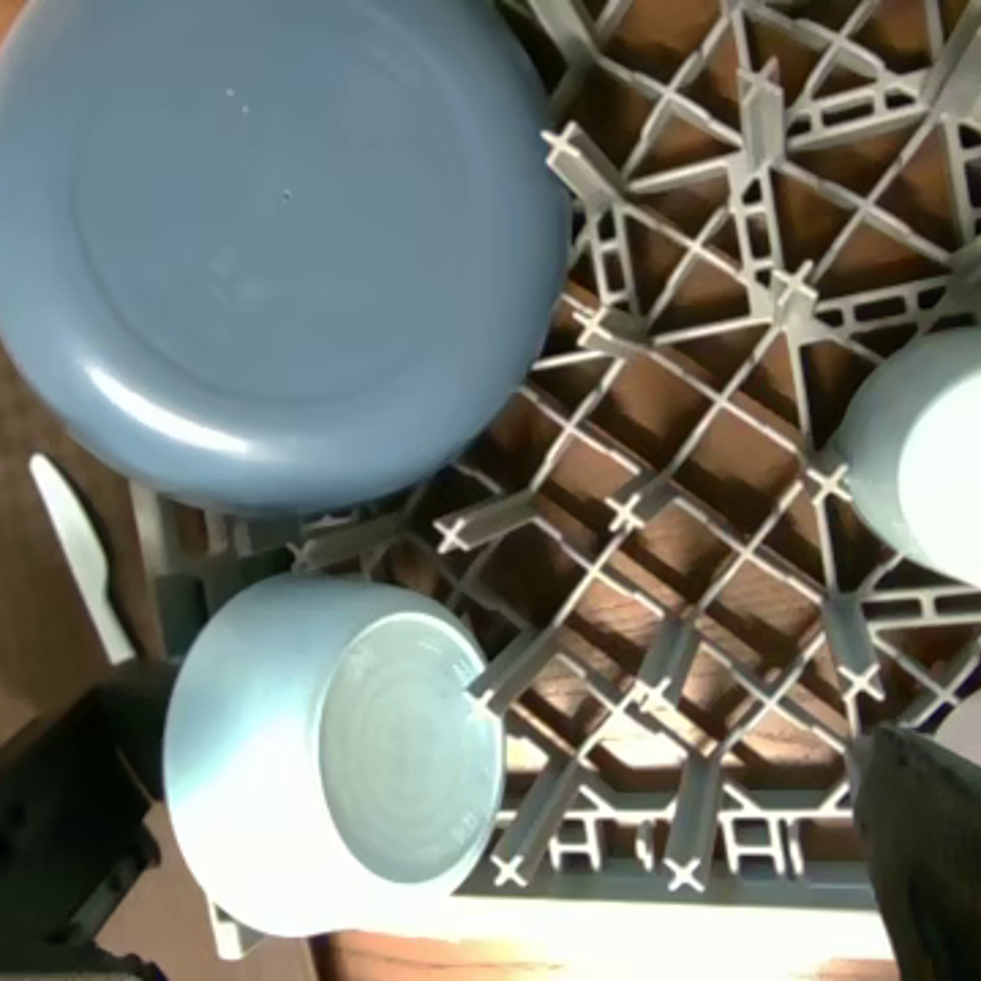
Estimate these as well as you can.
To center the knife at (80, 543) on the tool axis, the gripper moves 16 centimetres left and 14 centimetres down.
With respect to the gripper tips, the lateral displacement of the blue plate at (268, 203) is 4 centimetres left.
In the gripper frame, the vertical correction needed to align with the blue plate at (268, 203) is 4 centimetres up.
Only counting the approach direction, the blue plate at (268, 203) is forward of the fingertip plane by 19 centimetres.
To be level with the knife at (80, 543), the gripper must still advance 31 centimetres.
